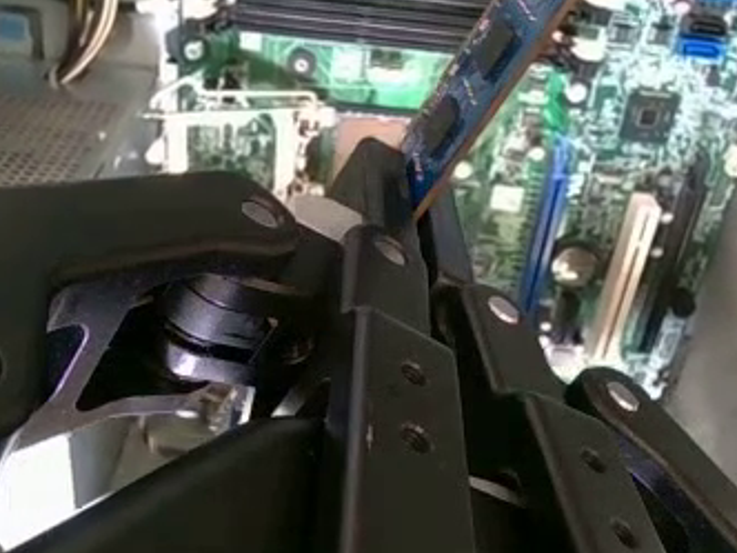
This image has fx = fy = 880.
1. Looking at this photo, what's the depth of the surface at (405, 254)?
126 mm.
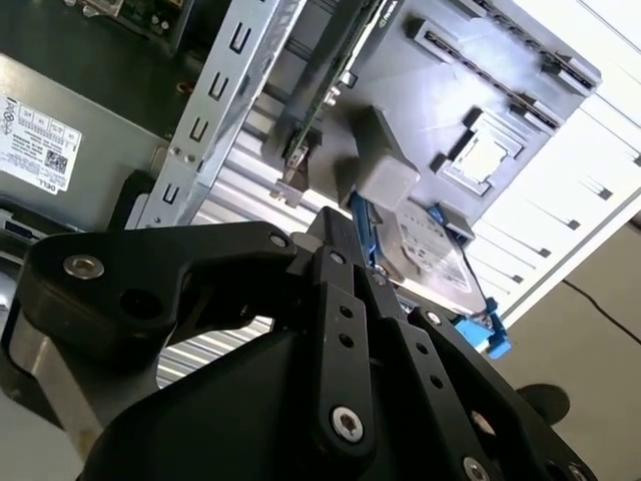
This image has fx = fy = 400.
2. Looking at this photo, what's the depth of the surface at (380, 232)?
284 mm.
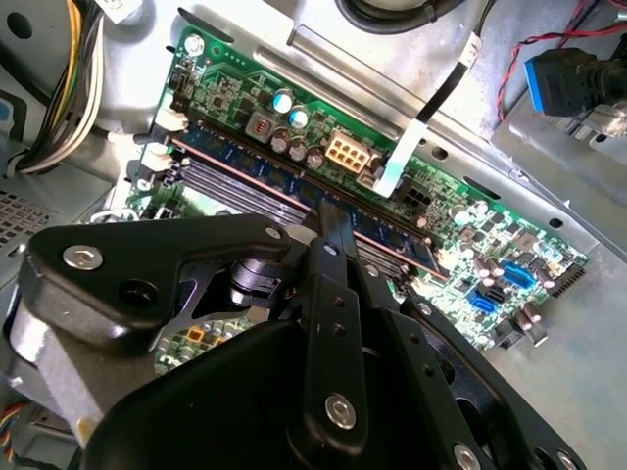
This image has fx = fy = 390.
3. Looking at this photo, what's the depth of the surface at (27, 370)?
72 mm.
